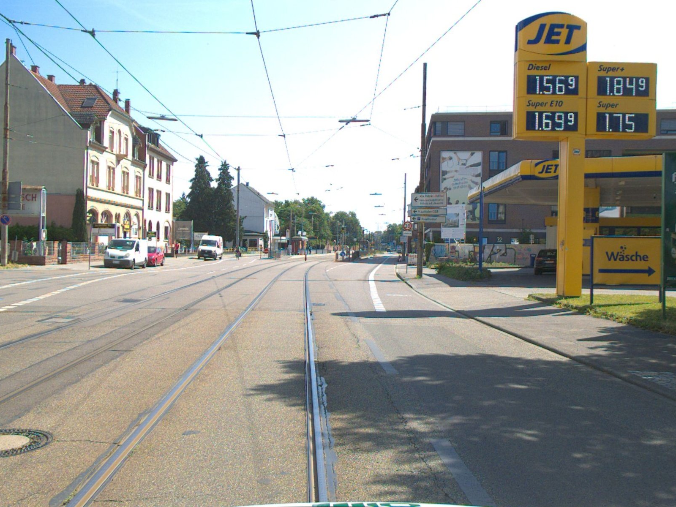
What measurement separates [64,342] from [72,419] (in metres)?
4.64

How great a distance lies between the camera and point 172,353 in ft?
31.0

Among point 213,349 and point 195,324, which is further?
point 195,324

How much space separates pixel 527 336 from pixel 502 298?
982 centimetres

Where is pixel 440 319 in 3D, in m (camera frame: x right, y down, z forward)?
(2.29, 1.40, 15.22)

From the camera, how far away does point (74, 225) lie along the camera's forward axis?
55189 millimetres

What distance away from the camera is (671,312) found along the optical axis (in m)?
14.6

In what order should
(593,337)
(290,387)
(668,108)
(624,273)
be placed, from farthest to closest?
(668,108) > (624,273) > (593,337) > (290,387)

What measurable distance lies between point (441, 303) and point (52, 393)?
47.6 ft

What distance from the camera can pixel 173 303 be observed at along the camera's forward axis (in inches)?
701

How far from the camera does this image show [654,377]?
8.34 metres

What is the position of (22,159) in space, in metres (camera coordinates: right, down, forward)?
(-26.26, -7.49, 56.35)

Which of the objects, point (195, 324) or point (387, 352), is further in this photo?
point (195, 324)

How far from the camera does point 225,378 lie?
7798 millimetres

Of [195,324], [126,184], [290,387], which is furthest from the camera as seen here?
[126,184]

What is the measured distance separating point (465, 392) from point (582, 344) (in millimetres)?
4767

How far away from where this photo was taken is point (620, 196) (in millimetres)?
43650

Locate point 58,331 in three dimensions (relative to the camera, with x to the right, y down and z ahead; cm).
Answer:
(-472, 126, 1150)

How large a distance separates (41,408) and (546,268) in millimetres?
36925

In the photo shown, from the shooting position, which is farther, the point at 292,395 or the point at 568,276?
the point at 568,276

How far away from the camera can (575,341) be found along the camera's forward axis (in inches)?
457

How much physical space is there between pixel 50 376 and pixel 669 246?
11.7 meters

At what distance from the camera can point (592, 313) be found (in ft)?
53.3
